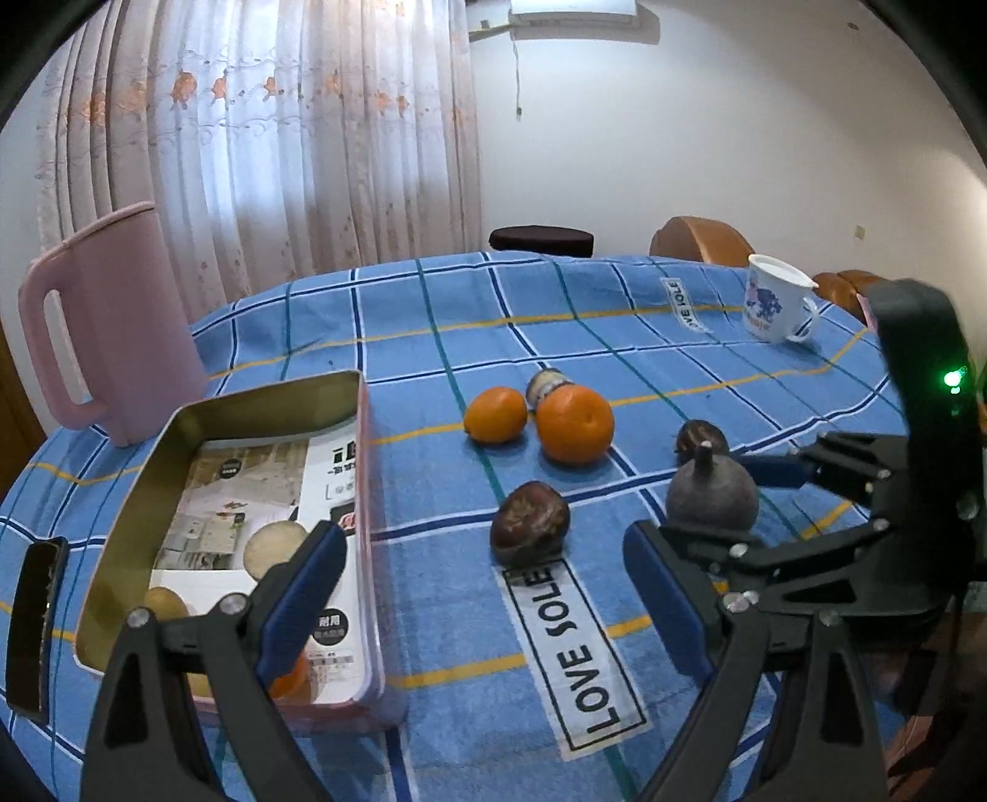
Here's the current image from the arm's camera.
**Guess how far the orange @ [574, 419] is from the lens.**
8.0 inches

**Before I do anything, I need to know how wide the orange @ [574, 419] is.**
1.8 inches

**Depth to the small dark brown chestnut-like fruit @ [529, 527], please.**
6.2 inches

